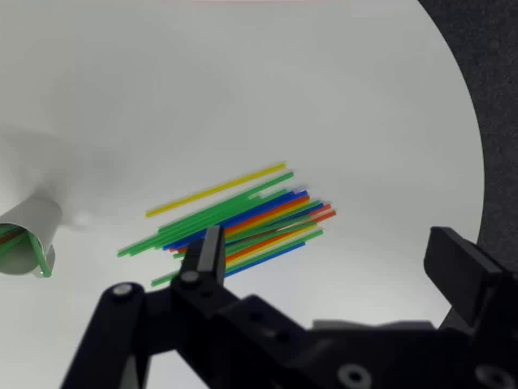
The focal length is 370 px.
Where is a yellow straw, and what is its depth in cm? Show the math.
Location: (238, 181)
Opposite edges: (146, 214), (285, 164)
Apparent size = sqrt((285 - 146)^2 + (214 - 164)^2) = 148 px
Actual size: about 24.8 cm
Distance = focal length * actual size / apparent size = 370 * 24.8 / 148 = 62.0 cm
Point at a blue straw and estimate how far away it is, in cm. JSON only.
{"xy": [300, 245], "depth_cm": 67.7}
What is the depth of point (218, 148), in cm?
58.4
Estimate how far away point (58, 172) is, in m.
0.576
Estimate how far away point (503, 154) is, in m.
1.429
